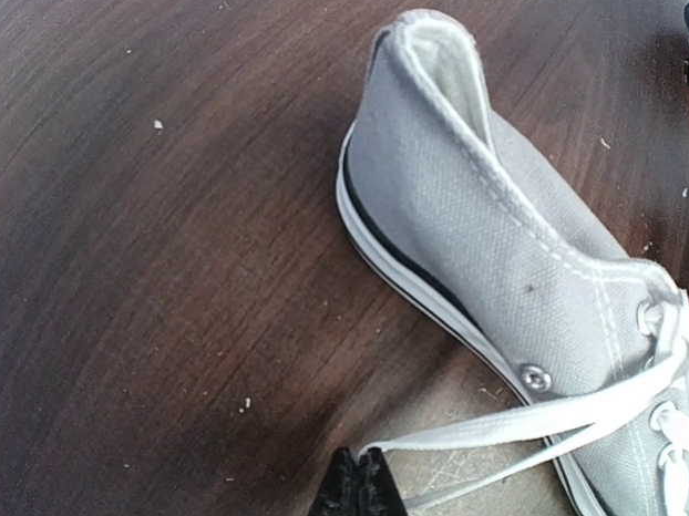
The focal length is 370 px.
the spot at pixel x=442, y=321 depth (m) = 0.118
more distant of the spot at pixel x=433, y=361 / the spot at pixel x=470, y=309 = spot at pixel x=433, y=361
the spot at pixel x=419, y=214 depth estimate (m) = 0.085
